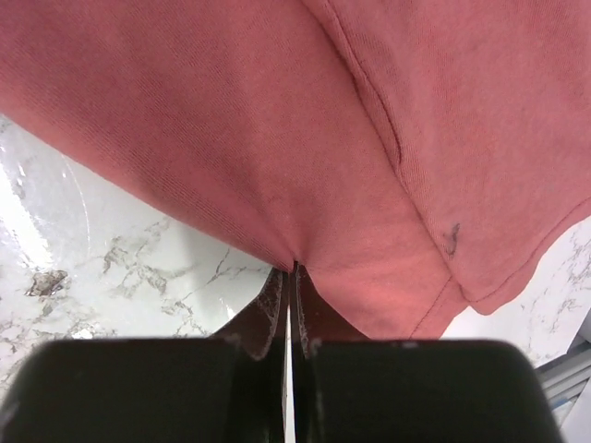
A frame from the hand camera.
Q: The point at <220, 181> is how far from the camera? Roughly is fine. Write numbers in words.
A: One hundred eighteen millimetres.
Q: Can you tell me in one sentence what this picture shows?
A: A dark gripper is pinching a piece of reddish-pink fabric, possibly a garment, above a white surface with grey marbled speckles.
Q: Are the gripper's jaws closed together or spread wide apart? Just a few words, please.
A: Closed together
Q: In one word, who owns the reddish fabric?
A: Unknown
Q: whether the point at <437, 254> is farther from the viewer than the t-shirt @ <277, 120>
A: Yes.
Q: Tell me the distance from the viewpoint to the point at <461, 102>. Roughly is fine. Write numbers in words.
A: One hundred forty-two millimetres.
